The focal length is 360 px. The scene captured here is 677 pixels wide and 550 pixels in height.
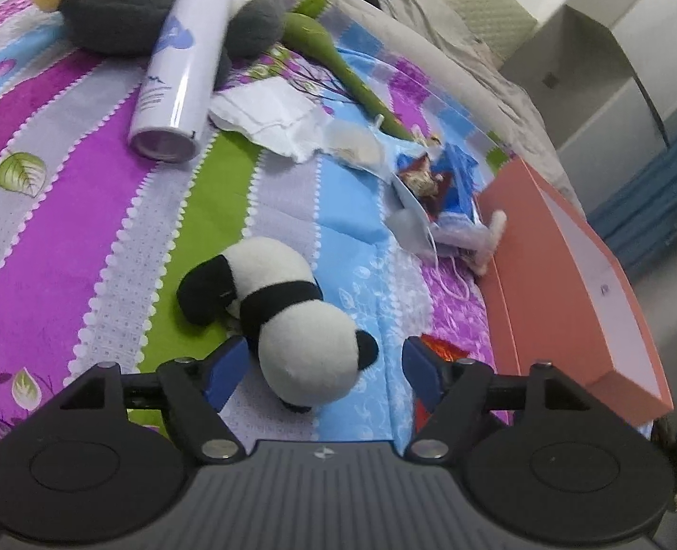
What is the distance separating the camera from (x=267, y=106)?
33.0 cm

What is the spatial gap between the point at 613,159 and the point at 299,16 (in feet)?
7.288

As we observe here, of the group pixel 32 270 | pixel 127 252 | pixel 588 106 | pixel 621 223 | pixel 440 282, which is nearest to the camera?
pixel 32 270

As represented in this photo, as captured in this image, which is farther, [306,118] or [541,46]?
[541,46]

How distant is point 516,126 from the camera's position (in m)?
0.838

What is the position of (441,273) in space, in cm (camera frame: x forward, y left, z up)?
(35.7, -10.6, 0.1)

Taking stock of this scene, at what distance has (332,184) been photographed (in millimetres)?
331

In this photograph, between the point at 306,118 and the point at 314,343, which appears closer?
the point at 314,343

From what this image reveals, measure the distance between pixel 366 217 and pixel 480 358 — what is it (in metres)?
0.165

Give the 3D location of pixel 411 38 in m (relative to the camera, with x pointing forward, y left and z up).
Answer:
(0.605, -0.154, 0.483)

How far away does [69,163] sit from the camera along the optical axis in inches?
7.20

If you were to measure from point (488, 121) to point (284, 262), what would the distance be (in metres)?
0.698

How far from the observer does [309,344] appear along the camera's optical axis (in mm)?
155

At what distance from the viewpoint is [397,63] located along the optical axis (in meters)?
0.583

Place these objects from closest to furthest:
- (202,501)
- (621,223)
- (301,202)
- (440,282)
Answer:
(202,501)
(301,202)
(440,282)
(621,223)

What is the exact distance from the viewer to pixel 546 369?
8.9 centimetres

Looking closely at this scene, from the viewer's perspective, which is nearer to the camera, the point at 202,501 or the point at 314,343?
the point at 202,501

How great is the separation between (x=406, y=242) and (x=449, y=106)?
1.370ft

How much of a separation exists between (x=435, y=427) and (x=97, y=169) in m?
0.245

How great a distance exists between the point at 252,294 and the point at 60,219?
0.430 feet

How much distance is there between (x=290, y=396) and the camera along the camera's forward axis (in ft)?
0.541

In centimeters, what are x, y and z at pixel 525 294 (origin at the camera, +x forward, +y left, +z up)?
(31.7, -18.4, -2.1)

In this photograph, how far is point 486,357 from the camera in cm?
29.3
